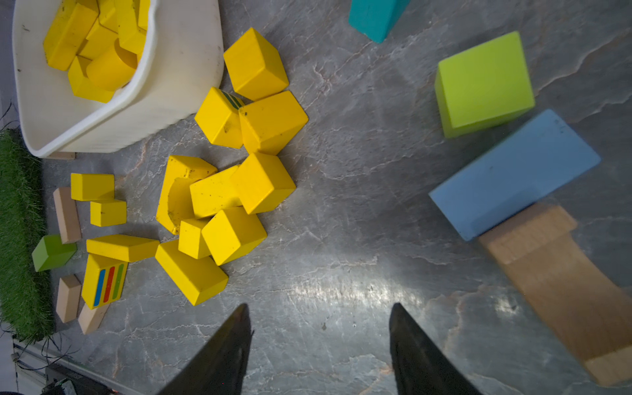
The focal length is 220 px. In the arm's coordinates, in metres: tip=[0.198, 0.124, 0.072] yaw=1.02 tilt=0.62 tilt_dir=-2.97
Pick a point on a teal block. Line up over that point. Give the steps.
Teal block: at (374, 15)
Spot straight below the gripper: (357, 270)
Gap right in the image: about 0.012 m
Gap up in the image: about 0.149 m
Image right, in the arm's axes = (cos(yaw), sin(yaw)) = (cos(1.02), sin(1.02)) = (0.523, 0.852)
Image up, in the arm's axes = (-sin(yaw), cos(yaw)) = (-0.852, 0.523)
Move = gap right * image right + gap up * image up = 0.012 * (0.523, 0.852) + 0.149 * (-0.852, 0.523) = (-0.121, 0.088) m
Target = tip + move = (0.198, 0.124) + (-0.121, 0.088) = (0.077, 0.212) m
Distance to move = sqrt((-0.121)^2 + 0.088^2) = 0.150 m
Lined up before the move (within 0.02 m)? 0.150 >= 0.02, so no
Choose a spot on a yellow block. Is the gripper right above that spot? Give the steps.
Yellow block: at (198, 277)
Spot straight below the gripper: (357, 270)
Gap right in the image: about -0.129 m
Gap up in the image: about -0.019 m
Image right, in the arm's axes = (cos(yaw), sin(yaw)) = (cos(1.02), sin(1.02)) = (0.523, 0.852)
Image up, in the arm's axes = (-sin(yaw), cos(yaw)) = (-0.852, 0.523)
Move = gap right * image right + gap up * image up = -0.129 * (0.523, 0.852) + (-0.019) * (-0.852, 0.523) = (-0.051, -0.120) m
Target = tip + move = (0.198, 0.124) + (-0.051, -0.120) = (0.147, 0.004) m
Distance to move = sqrt((-0.051)^2 + (-0.120)^2) = 0.130 m
Lined up (within 0.02 m)? 0.130 >= 0.02, so no
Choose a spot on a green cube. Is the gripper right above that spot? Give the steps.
Green cube: at (484, 91)
Spot straight below the gripper: (357, 270)
Gap right in the image: about 0.063 m
Gap up in the image: about 0.092 m
Image right, in the arm's axes = (cos(yaw), sin(yaw)) = (cos(1.02), sin(1.02)) = (0.523, 0.852)
Image up, in the arm's axes = (-sin(yaw), cos(yaw)) = (-0.852, 0.523)
Move = gap right * image right + gap up * image up = 0.063 * (0.523, 0.852) + 0.092 * (-0.852, 0.523) = (-0.045, 0.102) m
Target = tip + move = (0.198, 0.124) + (-0.045, 0.102) = (0.153, 0.226) m
Distance to move = sqrt((-0.045)^2 + 0.102^2) = 0.111 m
Lined up (within 0.02 m)? 0.111 >= 0.02, so no
